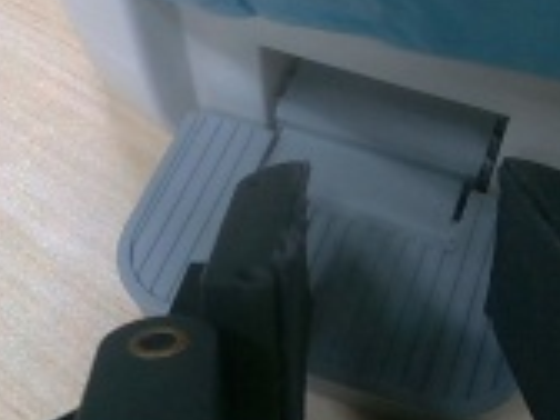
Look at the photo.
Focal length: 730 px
How much distance separates the camera from the spot at (131, 138) in mm?
149

What's the range from the camera to the spot at (341, 378) in mm?
93

Give me the direct distance from the spot at (61, 41) to the spot at (8, 148). Answer in mm.
31

distance from the spot at (131, 138) to the spot at (205, 241) in mm?
54

For this image, determine the depth of the spot at (8, 148). Answer in mm.
148

What is the depth value of the spot at (311, 311) in mm?
91

depth of the spot at (275, 268)
Answer in mm.
72

